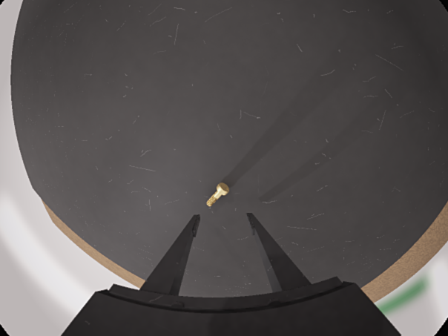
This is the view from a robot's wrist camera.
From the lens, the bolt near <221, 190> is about 149 mm away.
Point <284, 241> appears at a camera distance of 181 mm.
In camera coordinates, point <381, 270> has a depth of 189 mm.
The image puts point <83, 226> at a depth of 313 mm.
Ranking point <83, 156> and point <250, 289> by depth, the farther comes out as point <250, 289>.
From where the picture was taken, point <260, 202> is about 160 mm away.
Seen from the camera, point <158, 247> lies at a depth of 246 mm.
